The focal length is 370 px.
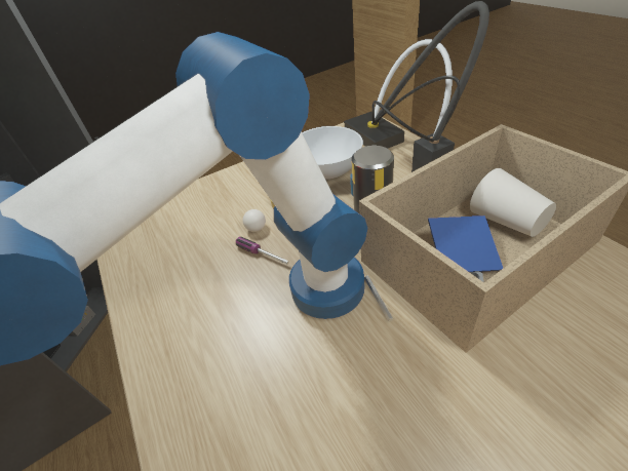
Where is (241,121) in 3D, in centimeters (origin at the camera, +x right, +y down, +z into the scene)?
(-5.5, -8.7, 28.3)

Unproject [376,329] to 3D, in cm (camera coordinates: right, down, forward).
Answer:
(8.2, 12.5, 49.2)

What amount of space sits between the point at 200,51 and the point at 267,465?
15.76 inches

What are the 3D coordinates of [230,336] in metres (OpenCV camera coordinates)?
(-0.114, 0.137, 0.511)

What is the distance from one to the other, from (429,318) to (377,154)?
0.257 m

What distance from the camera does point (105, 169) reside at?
242 millimetres

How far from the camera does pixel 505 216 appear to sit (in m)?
0.556

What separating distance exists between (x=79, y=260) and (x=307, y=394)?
0.298 m

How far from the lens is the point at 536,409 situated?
39.9 centimetres

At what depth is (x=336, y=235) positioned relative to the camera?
0.421 metres

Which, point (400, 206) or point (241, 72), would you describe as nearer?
point (241, 72)

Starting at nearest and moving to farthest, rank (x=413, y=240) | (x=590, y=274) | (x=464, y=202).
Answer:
1. (x=413, y=240)
2. (x=590, y=274)
3. (x=464, y=202)

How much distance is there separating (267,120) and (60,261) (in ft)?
0.562

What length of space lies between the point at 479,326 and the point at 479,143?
30.3 cm

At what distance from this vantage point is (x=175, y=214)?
72.5 centimetres

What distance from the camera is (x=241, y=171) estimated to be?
0.813 m

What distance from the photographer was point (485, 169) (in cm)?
64.1

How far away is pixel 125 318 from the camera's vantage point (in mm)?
554

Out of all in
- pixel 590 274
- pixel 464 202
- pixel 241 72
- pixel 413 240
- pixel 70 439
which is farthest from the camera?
pixel 70 439

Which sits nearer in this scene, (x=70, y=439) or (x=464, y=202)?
(x=464, y=202)

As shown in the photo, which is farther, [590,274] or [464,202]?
[464,202]

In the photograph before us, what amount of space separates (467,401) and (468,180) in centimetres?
36.1

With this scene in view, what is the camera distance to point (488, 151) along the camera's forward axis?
0.613 metres
